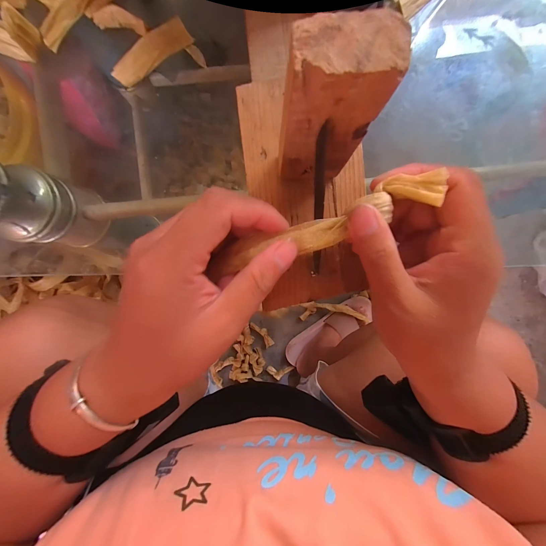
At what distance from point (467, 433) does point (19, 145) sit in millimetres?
737

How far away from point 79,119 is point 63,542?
2.356 ft

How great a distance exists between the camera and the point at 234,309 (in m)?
0.130

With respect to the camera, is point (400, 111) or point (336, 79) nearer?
point (336, 79)

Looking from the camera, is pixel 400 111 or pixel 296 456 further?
pixel 400 111

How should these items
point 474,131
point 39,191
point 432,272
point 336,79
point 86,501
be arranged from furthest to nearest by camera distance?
point 39,191
point 474,131
point 86,501
point 432,272
point 336,79

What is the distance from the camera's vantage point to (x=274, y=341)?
667mm

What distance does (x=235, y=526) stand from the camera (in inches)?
5.87

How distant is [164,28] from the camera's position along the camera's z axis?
20.5 centimetres

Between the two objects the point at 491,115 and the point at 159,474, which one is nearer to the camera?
the point at 159,474

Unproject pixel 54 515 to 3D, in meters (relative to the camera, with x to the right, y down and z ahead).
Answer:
(-0.149, 0.166, 0.167)

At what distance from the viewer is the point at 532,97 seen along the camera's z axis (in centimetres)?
21.6

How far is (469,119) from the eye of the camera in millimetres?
214

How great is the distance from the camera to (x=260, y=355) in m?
0.661

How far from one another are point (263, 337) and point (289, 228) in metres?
0.551

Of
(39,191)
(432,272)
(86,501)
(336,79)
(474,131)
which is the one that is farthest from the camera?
(39,191)

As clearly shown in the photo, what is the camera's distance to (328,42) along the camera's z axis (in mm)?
87

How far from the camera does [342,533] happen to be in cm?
15.1

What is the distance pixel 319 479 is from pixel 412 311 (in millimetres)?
141

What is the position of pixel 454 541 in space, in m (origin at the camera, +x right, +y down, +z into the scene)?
(0.110, 0.163, 0.148)

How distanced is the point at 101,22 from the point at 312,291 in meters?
0.285

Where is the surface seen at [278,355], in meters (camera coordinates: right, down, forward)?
(0.014, 0.226, 0.670)

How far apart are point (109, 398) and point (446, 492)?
0.792 feet
